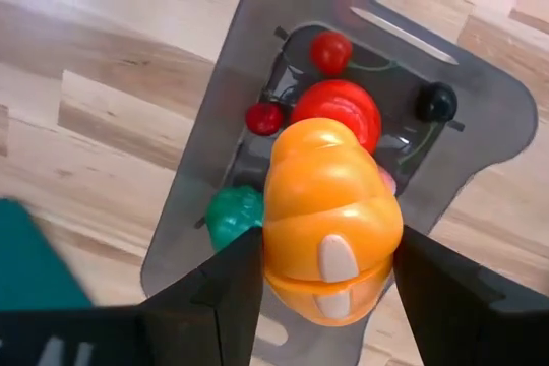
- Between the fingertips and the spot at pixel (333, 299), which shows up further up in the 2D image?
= The fingertips
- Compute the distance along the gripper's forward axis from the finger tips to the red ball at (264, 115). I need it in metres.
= 0.117
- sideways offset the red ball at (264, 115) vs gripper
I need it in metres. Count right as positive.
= -0.034
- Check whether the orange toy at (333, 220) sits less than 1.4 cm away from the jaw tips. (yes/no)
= No
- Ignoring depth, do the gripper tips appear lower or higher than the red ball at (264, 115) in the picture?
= Lower
